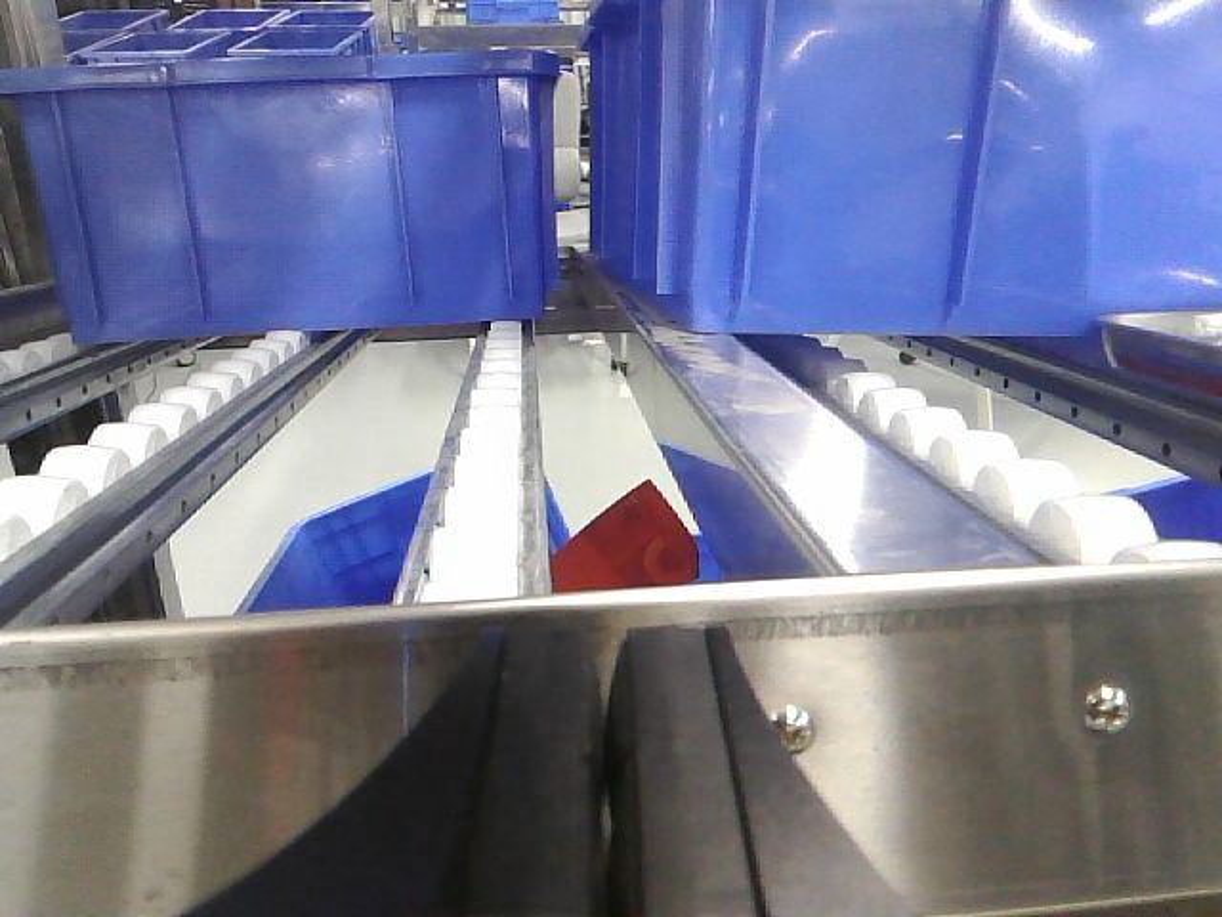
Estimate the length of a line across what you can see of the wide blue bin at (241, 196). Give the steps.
Actual span: about 32.1 cm
Opposite edges: (42, 206), (553, 182)
Apparent span = sqrt((553 - 42)^2 + (206 - 182)^2) = 512 px
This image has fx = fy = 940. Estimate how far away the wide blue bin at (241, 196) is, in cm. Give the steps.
Distance from the camera = focal length * actual span / apparent span = 940 * 32.1 / 512 = 58.9 cm
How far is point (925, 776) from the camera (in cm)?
15.9
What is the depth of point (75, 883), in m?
0.153
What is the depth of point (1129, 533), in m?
0.241
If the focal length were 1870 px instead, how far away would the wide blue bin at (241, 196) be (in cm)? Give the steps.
Distance from the camera = focal length * actual span / apparent span = 1870 * 32.1 / 512 = 117.2 cm
